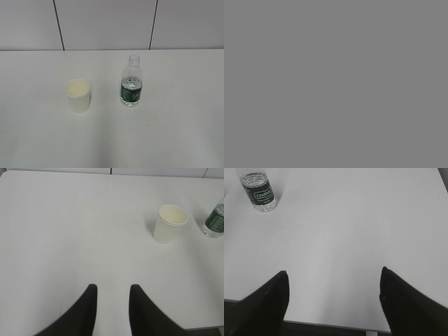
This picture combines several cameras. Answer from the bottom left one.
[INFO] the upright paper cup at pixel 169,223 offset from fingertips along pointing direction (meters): 0.304
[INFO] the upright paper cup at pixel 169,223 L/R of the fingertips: right
